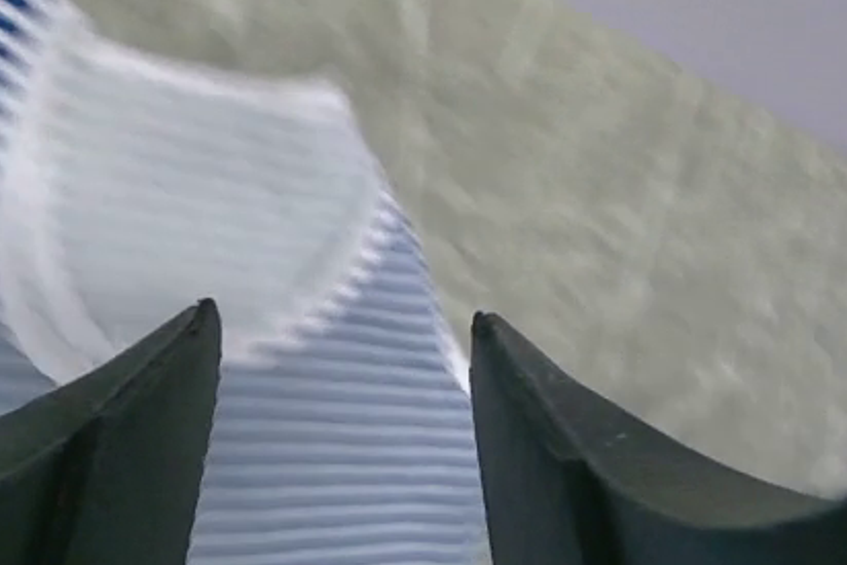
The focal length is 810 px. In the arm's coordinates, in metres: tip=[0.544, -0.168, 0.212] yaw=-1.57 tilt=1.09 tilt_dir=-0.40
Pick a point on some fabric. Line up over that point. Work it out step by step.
Fabric: pixel (70, 185)
Where the gripper would land: (52, 303)
Offset right in the image ≈ 0.004 m
Offset up in the image ≈ 0.045 m
Image right, in the arm's axes = (cos(yaw), sin(yaw)) = (cos(-1.57), sin(-1.57)) = (0.001, -1.000)
Image up, in the arm's axes = (-sin(yaw), cos(yaw)) = (1.000, 0.001)
Move = offset right × image right + offset up × image up = 0.004 × (0.001, -1.000) + 0.045 × (1.000, 0.001) = (0.045, -0.004) m
Target = tip + move = (0.544, -0.168) + (0.045, -0.004) = (0.589, -0.172) m
Distance to move = √(0.045² + (-0.004)²) = 0.045 m
Lined up before the move (within 0.02 m)? 0.045 ≥ 0.02, so no
